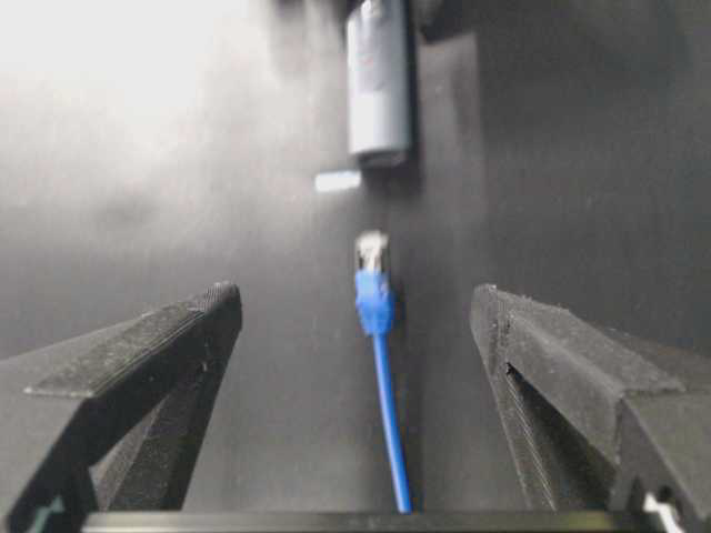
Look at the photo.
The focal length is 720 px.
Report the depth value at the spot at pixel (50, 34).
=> About 12.4 inches.
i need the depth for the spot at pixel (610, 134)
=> It's roughly 11.2 inches from the lens.
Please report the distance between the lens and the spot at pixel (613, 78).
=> Roughly 11.3 inches.
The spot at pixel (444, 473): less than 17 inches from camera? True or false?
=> true
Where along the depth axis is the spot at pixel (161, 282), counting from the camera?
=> Estimated at 11.4 inches.
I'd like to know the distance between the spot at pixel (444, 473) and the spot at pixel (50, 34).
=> The distance is about 9.8 inches.
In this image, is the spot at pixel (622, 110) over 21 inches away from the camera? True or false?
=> false
